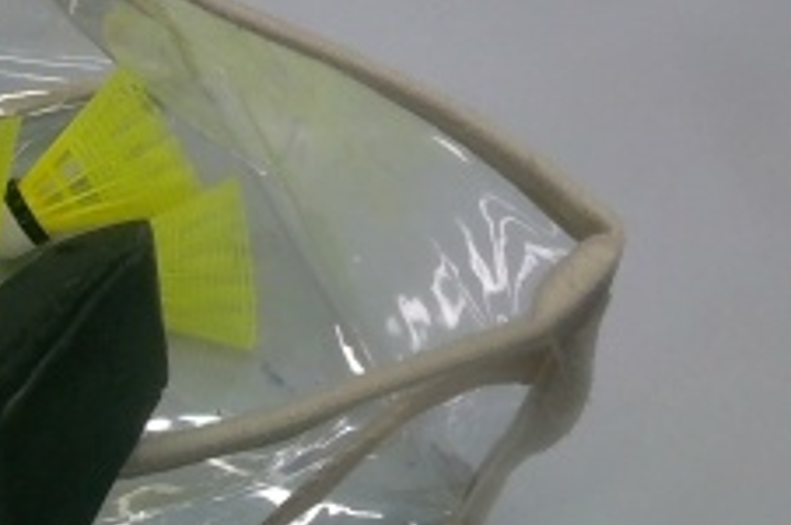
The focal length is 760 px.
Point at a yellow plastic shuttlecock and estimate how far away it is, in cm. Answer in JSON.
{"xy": [110, 173], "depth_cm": 28.1}
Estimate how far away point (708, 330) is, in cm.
37.8
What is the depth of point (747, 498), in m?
0.332
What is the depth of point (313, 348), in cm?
30.5
